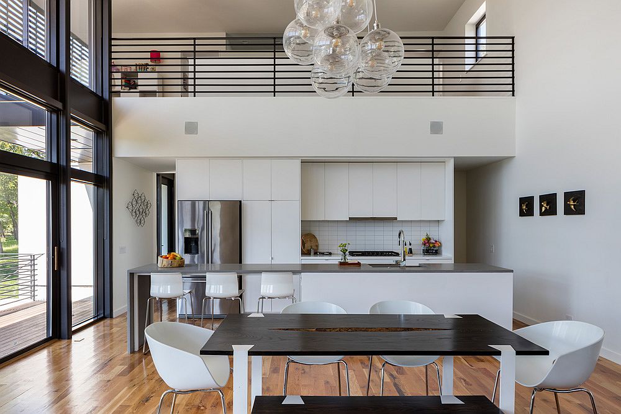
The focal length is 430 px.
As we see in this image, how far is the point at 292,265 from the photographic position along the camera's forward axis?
4977 mm

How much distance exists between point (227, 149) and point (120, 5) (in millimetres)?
3662

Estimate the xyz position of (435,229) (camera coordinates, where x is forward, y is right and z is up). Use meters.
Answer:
(6.94, 2.03, -0.37)

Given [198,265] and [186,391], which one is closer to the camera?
[186,391]

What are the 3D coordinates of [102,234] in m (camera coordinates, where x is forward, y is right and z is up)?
(5.89, -2.88, -0.39)

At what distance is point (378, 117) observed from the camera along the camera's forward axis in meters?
6.05

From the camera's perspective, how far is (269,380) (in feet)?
11.7

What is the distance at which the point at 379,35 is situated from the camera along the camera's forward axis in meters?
2.65

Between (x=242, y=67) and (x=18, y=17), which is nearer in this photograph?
(x=18, y=17)

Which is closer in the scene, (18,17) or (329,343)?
(329,343)

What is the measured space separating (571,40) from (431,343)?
4.14 metres

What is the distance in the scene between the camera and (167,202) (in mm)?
9227

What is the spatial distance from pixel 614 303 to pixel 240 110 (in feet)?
16.1

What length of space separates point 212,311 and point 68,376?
5.52 feet

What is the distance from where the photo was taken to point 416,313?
3.14 metres

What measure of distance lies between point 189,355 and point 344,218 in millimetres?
4659

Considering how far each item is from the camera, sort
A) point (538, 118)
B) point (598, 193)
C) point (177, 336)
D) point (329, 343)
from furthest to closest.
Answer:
point (538, 118)
point (598, 193)
point (177, 336)
point (329, 343)

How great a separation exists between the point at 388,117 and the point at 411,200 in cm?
137

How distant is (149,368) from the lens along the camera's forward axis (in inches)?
152

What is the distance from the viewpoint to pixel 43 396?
3.22 m

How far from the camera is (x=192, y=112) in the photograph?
604 cm

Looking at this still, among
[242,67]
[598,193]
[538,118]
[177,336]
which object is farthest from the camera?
[242,67]

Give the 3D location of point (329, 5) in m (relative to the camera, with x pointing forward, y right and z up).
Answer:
(2.29, 0.10, 1.09)
